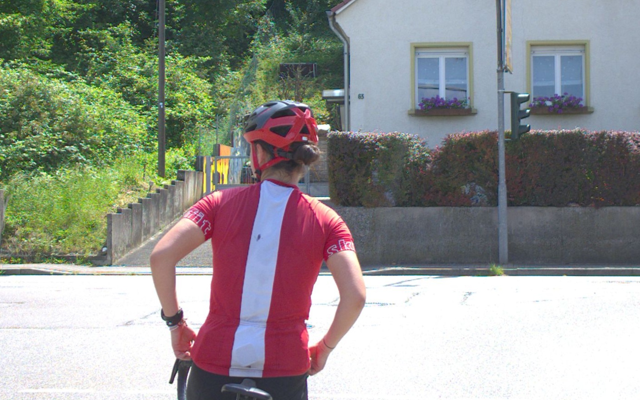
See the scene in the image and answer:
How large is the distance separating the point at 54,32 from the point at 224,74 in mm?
9685

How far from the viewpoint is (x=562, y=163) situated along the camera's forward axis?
29373 millimetres

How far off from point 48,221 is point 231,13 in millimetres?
24259

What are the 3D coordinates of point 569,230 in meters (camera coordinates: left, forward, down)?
(-4.65, 29.41, 0.56)

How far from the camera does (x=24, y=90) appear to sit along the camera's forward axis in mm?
35801

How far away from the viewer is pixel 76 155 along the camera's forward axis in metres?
35.7

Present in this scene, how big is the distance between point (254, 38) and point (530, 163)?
34277 millimetres

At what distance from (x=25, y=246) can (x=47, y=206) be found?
5.54 ft

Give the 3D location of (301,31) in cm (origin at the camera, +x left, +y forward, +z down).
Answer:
(73, 6360, -678)

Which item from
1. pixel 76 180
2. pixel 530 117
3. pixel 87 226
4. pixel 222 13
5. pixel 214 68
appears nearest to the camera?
pixel 530 117

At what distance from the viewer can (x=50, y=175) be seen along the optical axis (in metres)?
33.4

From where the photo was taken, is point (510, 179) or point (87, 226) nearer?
point (510, 179)

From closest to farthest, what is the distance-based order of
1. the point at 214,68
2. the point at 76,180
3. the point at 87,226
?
1. the point at 87,226
2. the point at 76,180
3. the point at 214,68

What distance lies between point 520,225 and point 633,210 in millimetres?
2136

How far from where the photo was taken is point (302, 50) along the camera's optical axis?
60.4 metres

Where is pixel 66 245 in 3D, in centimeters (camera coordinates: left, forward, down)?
(497, 3079, 89)

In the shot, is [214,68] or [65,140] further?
[214,68]

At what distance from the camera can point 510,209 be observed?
29.6m

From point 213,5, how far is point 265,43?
813 cm

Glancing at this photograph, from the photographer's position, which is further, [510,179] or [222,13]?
[222,13]

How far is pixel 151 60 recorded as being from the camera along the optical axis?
48984 mm

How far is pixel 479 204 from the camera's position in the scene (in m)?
29.7

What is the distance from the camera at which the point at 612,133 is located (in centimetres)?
2941
